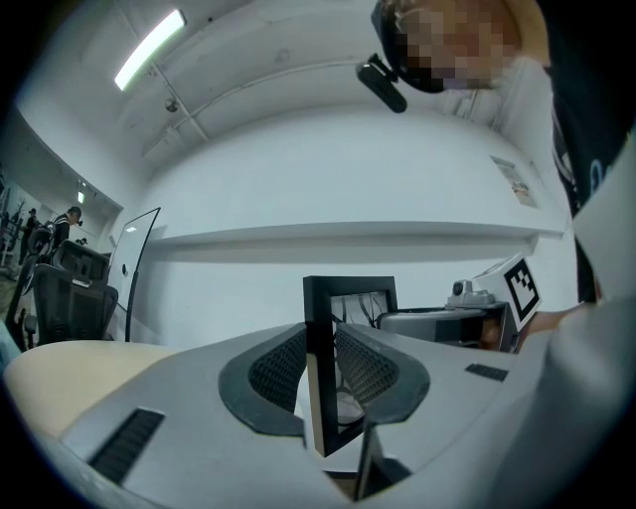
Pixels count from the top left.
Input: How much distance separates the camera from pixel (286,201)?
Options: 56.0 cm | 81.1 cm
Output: 81.1 cm
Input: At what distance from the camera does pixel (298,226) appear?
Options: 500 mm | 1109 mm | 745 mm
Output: 745 mm
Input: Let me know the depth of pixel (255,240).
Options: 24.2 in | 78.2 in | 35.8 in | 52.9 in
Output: 35.8 in
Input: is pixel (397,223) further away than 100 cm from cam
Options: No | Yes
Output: No
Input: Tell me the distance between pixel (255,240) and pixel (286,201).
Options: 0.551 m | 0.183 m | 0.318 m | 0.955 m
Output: 0.318 m
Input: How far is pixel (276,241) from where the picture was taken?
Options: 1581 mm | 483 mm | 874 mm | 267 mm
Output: 874 mm
